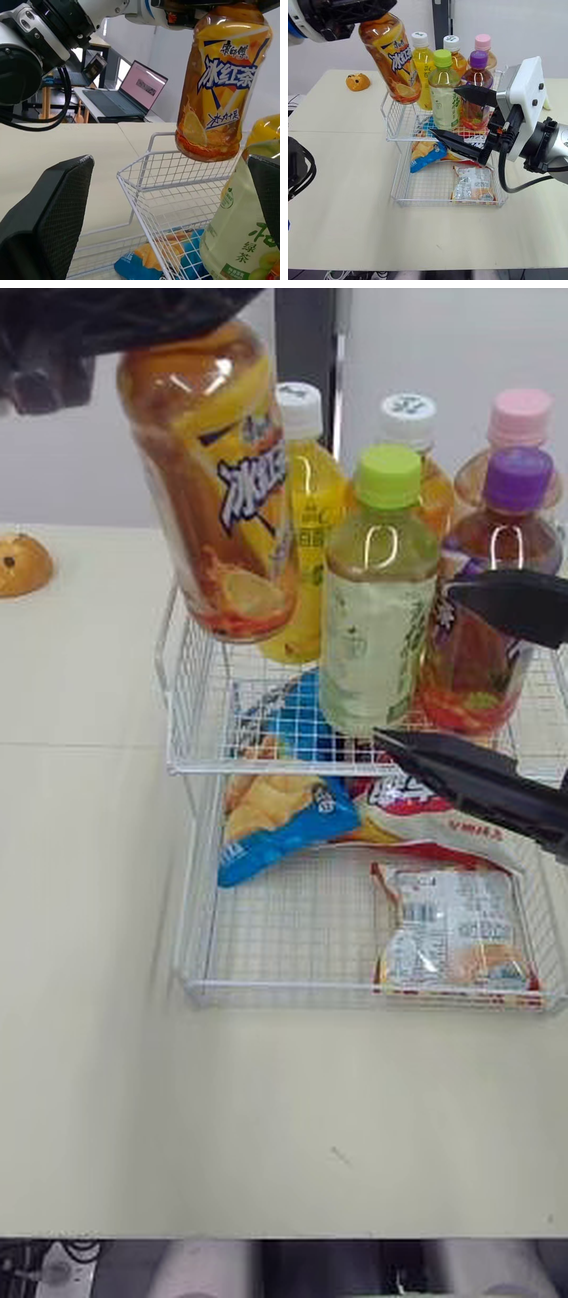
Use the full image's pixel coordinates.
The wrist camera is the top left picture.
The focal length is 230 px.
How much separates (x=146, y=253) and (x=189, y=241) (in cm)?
6.0

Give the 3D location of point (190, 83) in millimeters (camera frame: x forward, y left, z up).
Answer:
(183, -41, 46)

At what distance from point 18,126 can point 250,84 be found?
0.913 ft

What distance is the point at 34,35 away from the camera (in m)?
0.233

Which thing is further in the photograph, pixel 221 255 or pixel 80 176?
pixel 221 255

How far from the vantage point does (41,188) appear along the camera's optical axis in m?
0.069

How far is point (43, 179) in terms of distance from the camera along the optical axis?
73 mm

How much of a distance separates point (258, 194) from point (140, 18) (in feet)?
0.769

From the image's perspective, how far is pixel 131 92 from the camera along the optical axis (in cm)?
128.6

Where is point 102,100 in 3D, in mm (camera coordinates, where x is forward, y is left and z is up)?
(1212, 196, 206)

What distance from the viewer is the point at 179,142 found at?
0.205 metres

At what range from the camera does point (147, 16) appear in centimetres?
24.4

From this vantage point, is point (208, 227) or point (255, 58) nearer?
point (255, 58)

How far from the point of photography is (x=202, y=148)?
19.3cm

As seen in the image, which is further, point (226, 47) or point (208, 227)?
point (208, 227)

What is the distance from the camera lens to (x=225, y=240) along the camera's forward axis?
0.186 metres

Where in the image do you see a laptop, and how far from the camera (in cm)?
[142,87], 124.2 cm

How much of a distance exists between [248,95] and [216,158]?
0.058m
